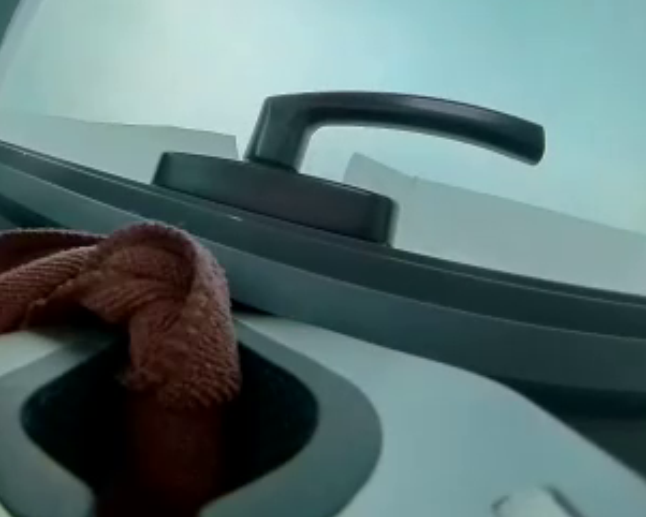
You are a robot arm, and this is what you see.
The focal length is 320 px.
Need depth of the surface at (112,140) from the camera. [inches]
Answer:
7.2in from the camera.
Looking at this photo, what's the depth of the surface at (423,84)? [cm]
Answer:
I'd say 17.6cm.
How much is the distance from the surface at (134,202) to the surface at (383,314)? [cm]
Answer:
I get 10.1cm.
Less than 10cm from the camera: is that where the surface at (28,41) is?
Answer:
no
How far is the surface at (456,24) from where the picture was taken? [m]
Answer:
About 0.176m from the camera.
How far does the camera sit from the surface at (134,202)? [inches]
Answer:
About 4.7in.
